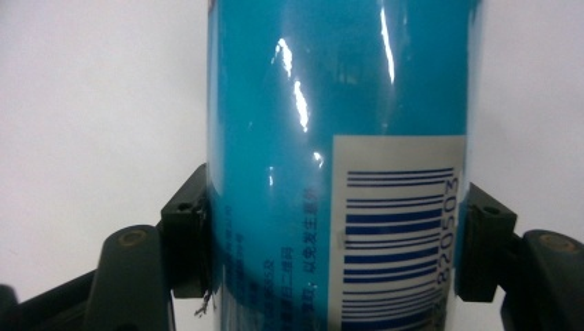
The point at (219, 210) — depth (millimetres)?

69 millimetres

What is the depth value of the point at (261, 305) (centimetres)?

6.4 centimetres

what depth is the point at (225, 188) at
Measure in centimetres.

6.7 centimetres

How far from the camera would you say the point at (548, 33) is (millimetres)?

174 millimetres

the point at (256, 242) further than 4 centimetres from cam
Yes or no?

yes

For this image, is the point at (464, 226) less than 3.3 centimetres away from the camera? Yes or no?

no

